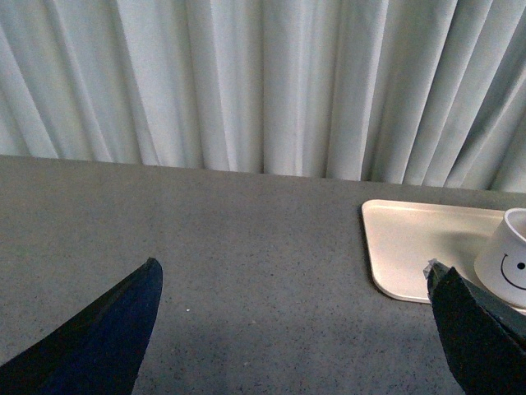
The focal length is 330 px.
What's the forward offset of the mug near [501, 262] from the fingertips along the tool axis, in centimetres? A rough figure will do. Something like 22 centimetres.
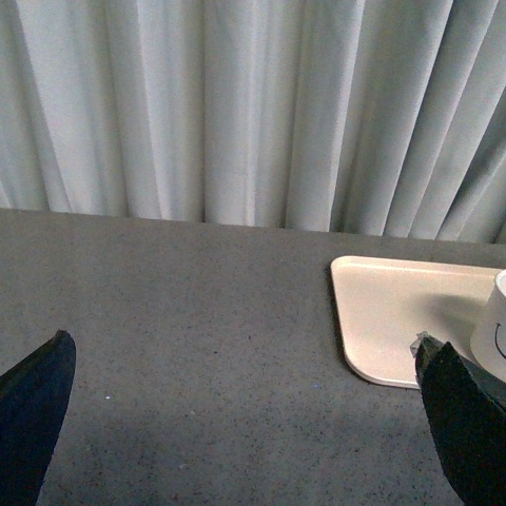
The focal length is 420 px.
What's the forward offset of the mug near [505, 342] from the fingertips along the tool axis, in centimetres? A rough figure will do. Something like 22 centimetres.
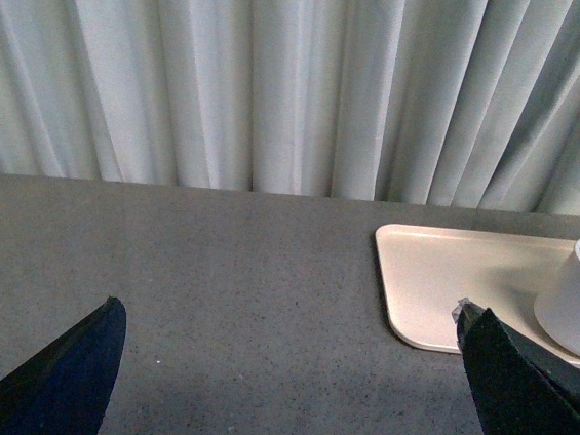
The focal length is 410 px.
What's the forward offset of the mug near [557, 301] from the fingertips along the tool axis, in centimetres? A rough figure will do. Something like 22 centimetres.
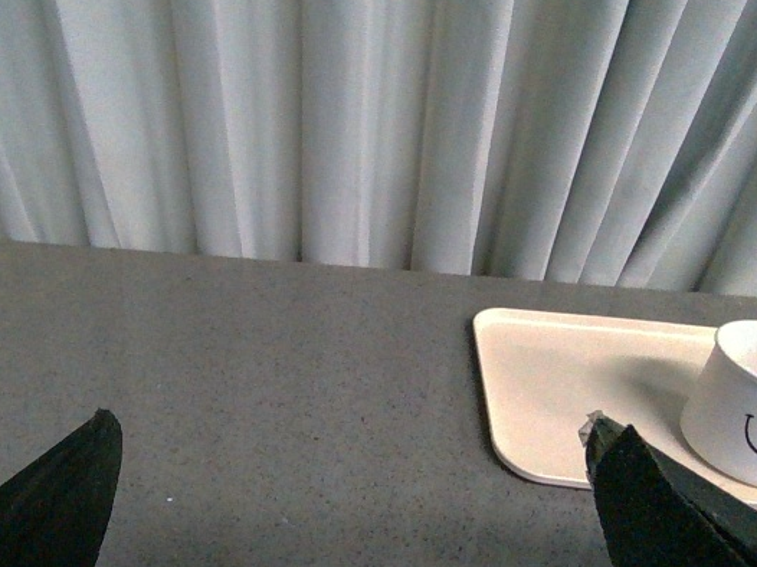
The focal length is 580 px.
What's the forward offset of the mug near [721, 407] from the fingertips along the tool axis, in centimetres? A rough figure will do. Something like 22 centimetres.
